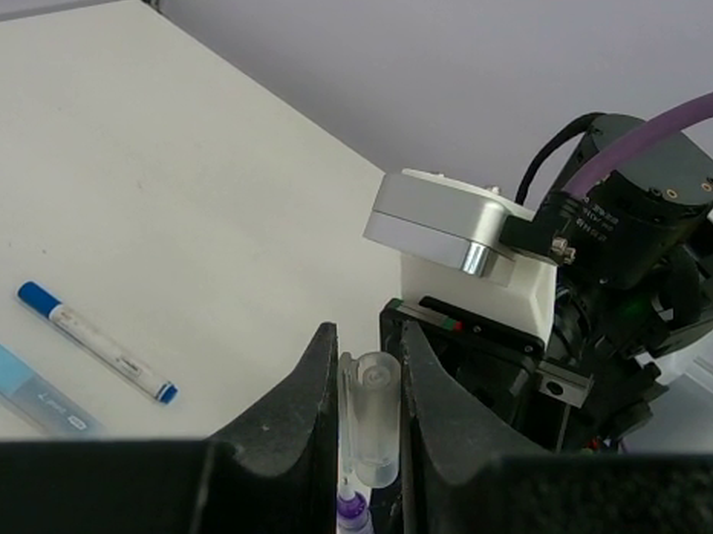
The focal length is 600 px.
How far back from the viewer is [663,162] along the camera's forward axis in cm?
23.3

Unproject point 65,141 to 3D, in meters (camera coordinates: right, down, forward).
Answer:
(-0.291, -0.125, 0.603)

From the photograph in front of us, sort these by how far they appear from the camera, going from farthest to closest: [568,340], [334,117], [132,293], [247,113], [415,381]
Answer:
[334,117]
[247,113]
[132,293]
[568,340]
[415,381]

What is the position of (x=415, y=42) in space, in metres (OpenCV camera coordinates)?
(0.076, -0.291, 0.768)

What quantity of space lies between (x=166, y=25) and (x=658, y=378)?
2.471 feet

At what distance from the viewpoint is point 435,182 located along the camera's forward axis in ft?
0.60

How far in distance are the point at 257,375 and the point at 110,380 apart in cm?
11.5

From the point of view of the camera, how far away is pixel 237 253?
594 millimetres

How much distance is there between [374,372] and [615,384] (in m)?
0.41

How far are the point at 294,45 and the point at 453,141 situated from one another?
26.6 cm

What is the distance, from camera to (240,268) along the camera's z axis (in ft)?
1.91

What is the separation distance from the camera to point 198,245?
0.58 metres

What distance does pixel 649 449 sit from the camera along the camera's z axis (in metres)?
0.64

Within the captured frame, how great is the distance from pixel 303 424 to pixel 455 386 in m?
0.03

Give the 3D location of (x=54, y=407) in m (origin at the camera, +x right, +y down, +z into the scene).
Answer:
(-0.204, 0.095, 0.409)

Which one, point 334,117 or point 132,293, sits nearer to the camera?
point 132,293

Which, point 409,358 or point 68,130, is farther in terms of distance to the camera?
point 68,130

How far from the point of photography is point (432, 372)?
0.353 ft

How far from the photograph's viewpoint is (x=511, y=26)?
0.71 metres

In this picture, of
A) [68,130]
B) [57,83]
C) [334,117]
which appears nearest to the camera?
[68,130]

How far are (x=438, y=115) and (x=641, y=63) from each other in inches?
10.07

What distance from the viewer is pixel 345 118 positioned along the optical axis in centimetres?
86.8

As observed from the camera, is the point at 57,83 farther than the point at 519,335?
Yes
